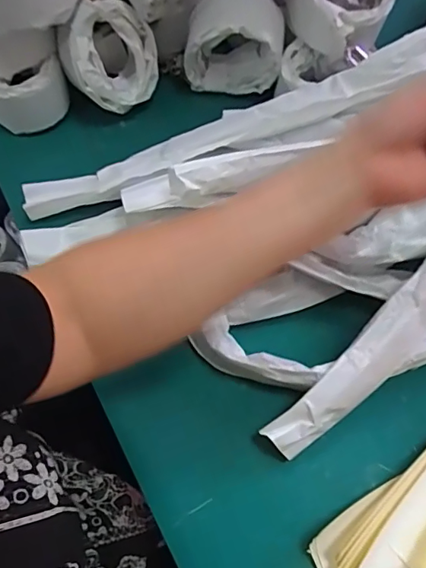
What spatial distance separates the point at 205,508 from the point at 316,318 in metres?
0.20

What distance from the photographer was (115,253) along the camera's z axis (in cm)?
33.3

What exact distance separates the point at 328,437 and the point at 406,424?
0.07 metres

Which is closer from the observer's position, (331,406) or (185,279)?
(185,279)

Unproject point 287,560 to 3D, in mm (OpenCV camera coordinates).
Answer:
(59, 220, 361)

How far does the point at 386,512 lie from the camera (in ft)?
1.18

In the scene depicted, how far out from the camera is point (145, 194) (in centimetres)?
45.5

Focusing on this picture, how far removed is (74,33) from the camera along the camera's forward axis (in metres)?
0.51

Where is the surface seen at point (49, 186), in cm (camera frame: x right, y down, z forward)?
(-15.9, -8.8, 49.7)

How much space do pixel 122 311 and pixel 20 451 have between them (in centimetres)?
11.2

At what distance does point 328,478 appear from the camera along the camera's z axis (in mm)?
391

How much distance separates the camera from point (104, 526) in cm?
41.9

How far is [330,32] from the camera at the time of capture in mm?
517

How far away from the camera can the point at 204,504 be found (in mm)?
383

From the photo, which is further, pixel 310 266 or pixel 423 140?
pixel 310 266

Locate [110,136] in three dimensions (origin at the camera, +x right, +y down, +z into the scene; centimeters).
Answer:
(-11.4, -15.4, 57.6)

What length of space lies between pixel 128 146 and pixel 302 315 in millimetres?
280

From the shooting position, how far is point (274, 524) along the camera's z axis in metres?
0.37

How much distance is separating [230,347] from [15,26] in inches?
13.25

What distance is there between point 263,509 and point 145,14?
474mm

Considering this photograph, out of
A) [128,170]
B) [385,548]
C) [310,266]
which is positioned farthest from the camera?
[128,170]

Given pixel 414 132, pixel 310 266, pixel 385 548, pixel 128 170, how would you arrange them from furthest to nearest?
1. pixel 128 170
2. pixel 310 266
3. pixel 385 548
4. pixel 414 132

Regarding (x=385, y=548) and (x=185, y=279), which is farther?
(x=385, y=548)
